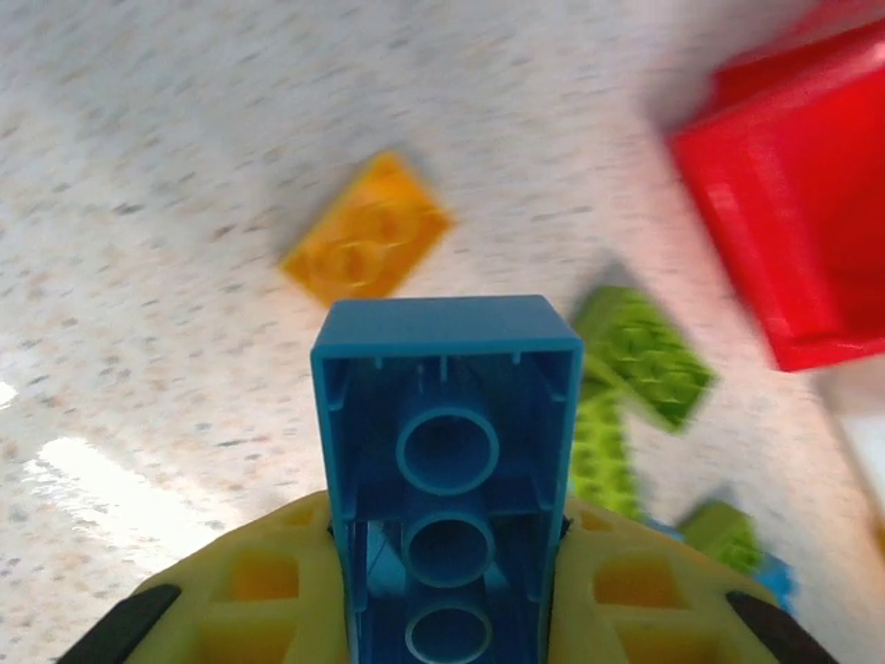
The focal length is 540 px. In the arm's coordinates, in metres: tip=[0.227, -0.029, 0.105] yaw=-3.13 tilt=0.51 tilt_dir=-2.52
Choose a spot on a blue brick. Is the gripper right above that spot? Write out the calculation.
Blue brick: at (447, 394)
Spot straight below the gripper: (449, 529)
Gap right in the image ≈ -0.007 m
Gap up in the image ≈ 0.029 m
Image right, in the arm's axes = (cos(yaw), sin(yaw)) = (cos(-3.13), sin(-3.13)) = (-1.000, -0.012)
Image up, in the arm's axes = (-sin(yaw), cos(yaw)) = (0.012, -1.000)
Move = gap right * image right + gap up * image up = -0.007 * (-1.000, -0.012) + 0.029 * (0.012, -1.000) = (0.007, -0.029) m
Target = tip + move = (0.227, -0.029) + (0.007, -0.029) = (0.234, -0.058) m
Distance to move = sqrt(0.007^2 + (-0.029)^2) = 0.030 m
Lined up (within 0.02 m)? 0.030 >= 0.02, so no
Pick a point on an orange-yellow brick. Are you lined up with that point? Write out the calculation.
Orange-yellow brick: at (385, 222)
Spot straight below the gripper: (449, 529)
Gap right in the image ≈ 0.016 m (measured parallel to the ground, though from here the point appears left of the landing spot)
Gap up in the image ≈ 0.053 m
Image right, in the arm's axes = (cos(yaw), sin(yaw)) = (cos(-3.13), sin(-3.13)) = (-1.000, -0.012)
Image up, in the arm's axes = (-sin(yaw), cos(yaw)) = (0.012, -1.000)
Move = gap right * image right + gap up * image up = 0.016 * (-1.000, -0.012) + 0.053 * (0.012, -1.000) = (-0.015, -0.053) m
Target = tip + move = (0.227, -0.029) + (-0.015, -0.053) = (0.212, -0.082) m
Distance to move = sqrt((-0.015)^2 + (-0.053)^2) = 0.055 m
Lined up (within 0.02 m)? 0.055 >= 0.02, so no
